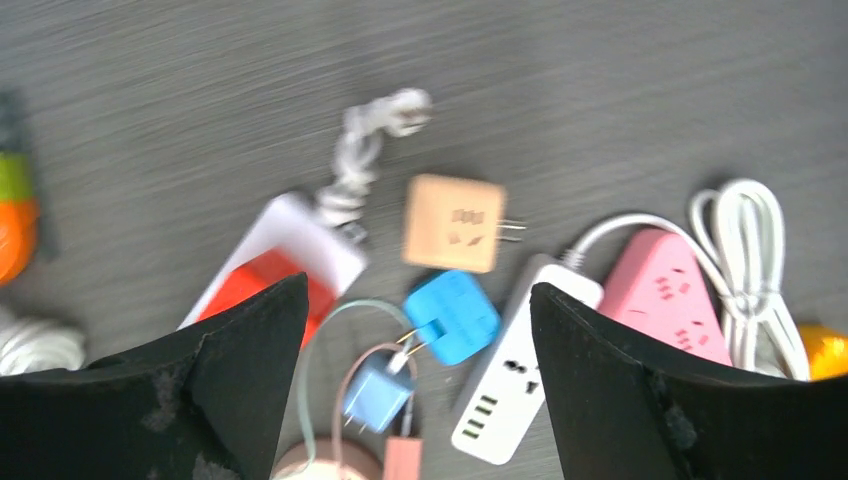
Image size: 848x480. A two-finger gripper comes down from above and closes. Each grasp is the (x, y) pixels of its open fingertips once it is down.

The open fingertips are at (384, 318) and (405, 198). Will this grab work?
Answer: No

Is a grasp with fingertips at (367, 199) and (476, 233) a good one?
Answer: No

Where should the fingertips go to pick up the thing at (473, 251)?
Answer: [[395, 211], [508, 226]]

